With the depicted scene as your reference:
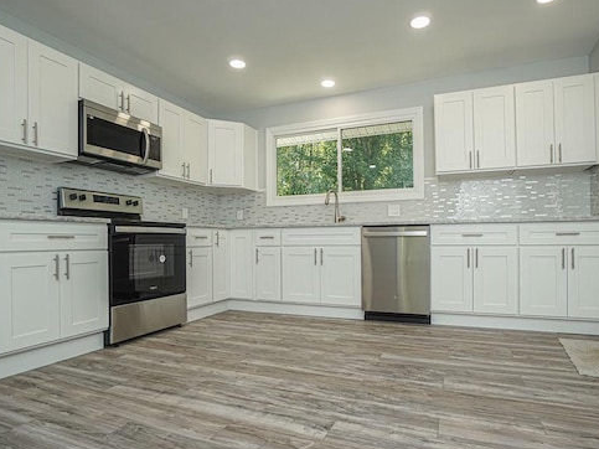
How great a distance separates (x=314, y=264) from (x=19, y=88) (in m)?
2.71

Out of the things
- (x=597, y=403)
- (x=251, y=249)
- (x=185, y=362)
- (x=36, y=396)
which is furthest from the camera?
(x=251, y=249)

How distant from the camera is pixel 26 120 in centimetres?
259

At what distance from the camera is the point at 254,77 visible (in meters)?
3.86

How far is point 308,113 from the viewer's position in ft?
14.8

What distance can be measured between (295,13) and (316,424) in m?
2.75

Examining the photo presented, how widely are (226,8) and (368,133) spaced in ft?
6.89

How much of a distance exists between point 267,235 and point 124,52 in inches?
85.3

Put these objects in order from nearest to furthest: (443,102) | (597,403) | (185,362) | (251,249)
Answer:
(597,403)
(185,362)
(443,102)
(251,249)

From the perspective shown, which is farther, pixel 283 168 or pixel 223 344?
pixel 283 168

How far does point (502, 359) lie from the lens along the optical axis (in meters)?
2.22

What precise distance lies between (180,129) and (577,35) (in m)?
3.82

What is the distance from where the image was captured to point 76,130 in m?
2.90

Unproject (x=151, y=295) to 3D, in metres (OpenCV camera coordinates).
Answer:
(-1.23, 0.60, 3.09)

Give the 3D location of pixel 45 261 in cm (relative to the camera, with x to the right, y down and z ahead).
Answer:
(-162, 24, 241)

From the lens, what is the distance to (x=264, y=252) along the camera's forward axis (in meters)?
4.02

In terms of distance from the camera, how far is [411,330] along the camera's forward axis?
3044mm

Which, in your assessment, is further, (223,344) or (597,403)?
(223,344)

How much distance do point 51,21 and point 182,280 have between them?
230cm

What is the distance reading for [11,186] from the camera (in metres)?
2.78

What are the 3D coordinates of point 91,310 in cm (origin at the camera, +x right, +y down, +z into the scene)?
(-148, 62, 266)

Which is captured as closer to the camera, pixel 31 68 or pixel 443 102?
pixel 31 68

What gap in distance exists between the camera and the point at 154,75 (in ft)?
12.7
